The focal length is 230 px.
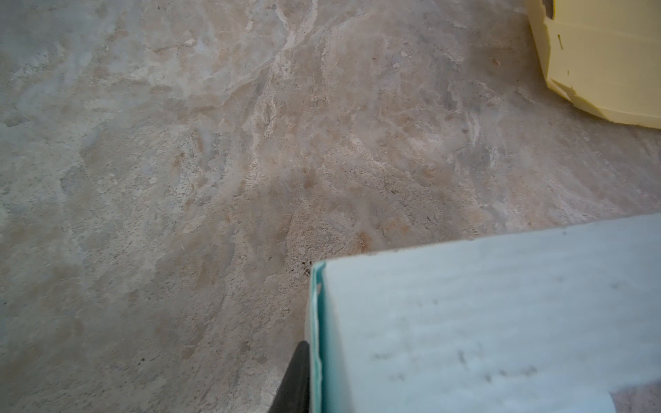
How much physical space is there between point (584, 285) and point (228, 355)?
16.9cm

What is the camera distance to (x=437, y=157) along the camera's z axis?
0.196 meters

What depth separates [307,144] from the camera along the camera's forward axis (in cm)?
18.9

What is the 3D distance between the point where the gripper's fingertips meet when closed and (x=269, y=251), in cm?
8.5

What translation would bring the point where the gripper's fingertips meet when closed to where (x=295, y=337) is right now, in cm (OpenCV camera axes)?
(-1.5, 2.2, 5.9)

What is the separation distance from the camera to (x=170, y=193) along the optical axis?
169 millimetres

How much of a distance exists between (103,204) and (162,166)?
0.046 m

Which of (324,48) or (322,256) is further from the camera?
(324,48)

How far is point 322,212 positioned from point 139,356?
0.145 m

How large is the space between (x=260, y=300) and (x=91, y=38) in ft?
0.823

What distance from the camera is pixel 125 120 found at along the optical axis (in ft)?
0.592

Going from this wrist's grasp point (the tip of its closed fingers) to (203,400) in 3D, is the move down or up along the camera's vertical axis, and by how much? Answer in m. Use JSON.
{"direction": "down", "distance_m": 0.052}

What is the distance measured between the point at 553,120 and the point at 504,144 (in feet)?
0.200

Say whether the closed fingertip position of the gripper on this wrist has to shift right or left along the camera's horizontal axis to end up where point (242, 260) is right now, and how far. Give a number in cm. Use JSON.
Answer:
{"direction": "left", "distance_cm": 5.3}

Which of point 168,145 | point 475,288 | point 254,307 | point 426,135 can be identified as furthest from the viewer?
point 426,135

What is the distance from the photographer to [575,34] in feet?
0.800

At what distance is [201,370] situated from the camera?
0.473 ft

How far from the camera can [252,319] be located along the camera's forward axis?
15.4 cm

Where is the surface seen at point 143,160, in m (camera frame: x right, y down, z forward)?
(-0.132, -0.042, 0.174)

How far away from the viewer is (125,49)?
0.642 ft

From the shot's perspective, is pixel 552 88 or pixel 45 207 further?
pixel 552 88

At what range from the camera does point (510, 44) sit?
23.5 centimetres

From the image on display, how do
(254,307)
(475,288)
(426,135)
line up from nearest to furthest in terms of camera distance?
(475,288) < (254,307) < (426,135)

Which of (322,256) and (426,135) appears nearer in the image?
(322,256)

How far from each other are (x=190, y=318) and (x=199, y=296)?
0.013 m

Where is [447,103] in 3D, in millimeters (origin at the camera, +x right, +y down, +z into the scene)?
(117, -100, 211)

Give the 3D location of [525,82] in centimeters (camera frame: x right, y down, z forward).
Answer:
(20.1, -12.6, 22.5)
